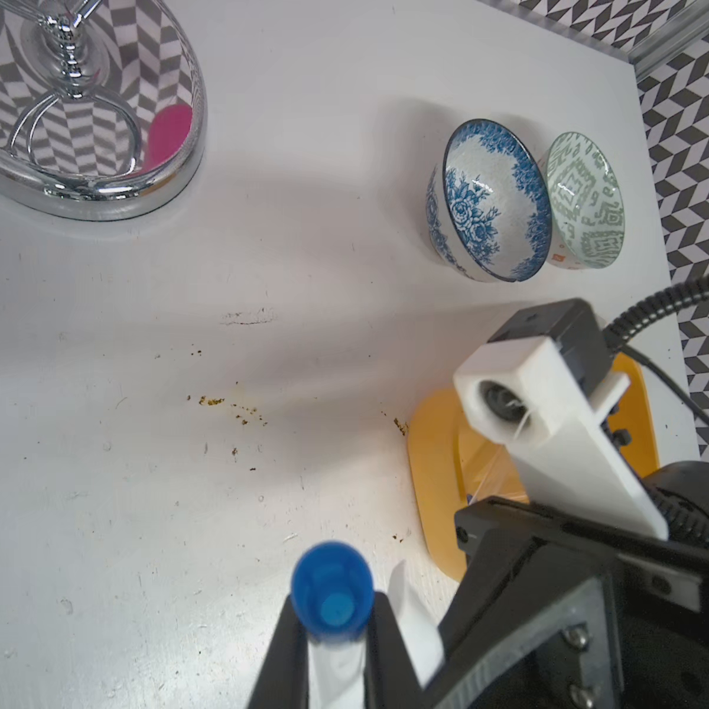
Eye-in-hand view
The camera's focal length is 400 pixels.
If the blue-patterned bowl at (485, 200) were shoved to the right across the picture, would it head toward the middle or the edge?
the edge
Does hugging the left side of the frame give more or less clearance from the blue-patterned bowl at (485, 200) than hugging the right side?
more
